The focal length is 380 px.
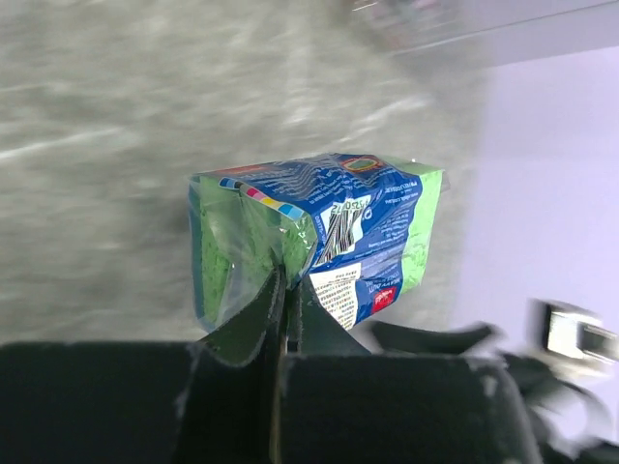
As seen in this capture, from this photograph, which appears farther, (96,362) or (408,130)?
(408,130)

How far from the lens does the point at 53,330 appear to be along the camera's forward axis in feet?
0.701

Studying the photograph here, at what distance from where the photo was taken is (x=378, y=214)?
17.4cm

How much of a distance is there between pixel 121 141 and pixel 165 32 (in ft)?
0.259

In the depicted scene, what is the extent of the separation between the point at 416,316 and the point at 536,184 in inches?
13.29

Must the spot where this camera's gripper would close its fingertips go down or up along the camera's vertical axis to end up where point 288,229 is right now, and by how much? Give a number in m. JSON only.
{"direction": "up", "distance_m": 0.019}

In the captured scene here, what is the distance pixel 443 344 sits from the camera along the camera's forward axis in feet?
1.117

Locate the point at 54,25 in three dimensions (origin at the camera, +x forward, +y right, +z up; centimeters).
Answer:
(19.8, -13.4, 11.1)

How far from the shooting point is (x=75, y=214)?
0.709 feet

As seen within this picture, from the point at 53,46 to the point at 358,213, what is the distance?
0.606 ft

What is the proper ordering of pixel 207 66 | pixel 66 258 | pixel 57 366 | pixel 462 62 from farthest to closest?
pixel 462 62 → pixel 207 66 → pixel 66 258 → pixel 57 366

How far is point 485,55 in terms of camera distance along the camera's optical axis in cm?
73.2

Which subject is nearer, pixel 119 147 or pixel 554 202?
pixel 119 147

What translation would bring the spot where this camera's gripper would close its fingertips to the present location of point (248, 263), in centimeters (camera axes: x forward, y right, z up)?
(0.4, -1.8, 0.6)

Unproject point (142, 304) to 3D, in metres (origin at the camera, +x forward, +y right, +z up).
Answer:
(0.253, -0.111, -0.047)

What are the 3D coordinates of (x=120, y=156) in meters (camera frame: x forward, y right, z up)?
(0.232, -0.116, 0.048)

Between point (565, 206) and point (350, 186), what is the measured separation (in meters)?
0.653

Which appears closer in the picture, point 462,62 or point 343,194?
point 343,194

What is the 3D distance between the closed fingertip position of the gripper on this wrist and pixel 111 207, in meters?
0.145

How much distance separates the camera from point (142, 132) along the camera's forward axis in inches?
9.46

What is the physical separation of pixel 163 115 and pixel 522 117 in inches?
27.75

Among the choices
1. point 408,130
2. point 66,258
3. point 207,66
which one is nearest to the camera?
point 66,258

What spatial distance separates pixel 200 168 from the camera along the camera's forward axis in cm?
27.7

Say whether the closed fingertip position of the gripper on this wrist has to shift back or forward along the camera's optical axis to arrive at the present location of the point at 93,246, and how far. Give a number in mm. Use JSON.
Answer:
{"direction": "forward", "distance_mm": 76}

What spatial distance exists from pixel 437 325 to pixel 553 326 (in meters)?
0.407

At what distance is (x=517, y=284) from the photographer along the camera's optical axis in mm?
676

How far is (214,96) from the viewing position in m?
0.278
